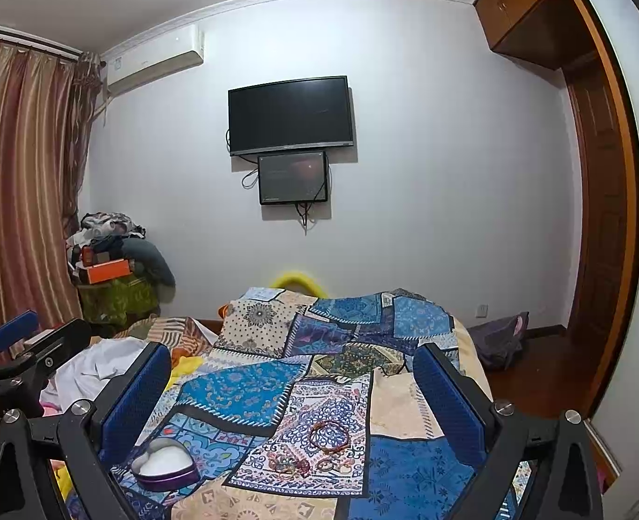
Prompt: Could you estimate how far the spot at pixel (225, 177) is from the camera?
Response: Roughly 170 cm.

Prompt: Range to the spot at pixel (289, 149)?
Response: Roughly 158 cm.

Prompt: Work out whether the spot at pixel (170, 313) or the spot at pixel (347, 170) is the more distant one.
Response: The spot at pixel (170, 313).

Prompt: What depth does the camera see the spot at pixel (348, 183) at?
Response: Roughly 164 cm.

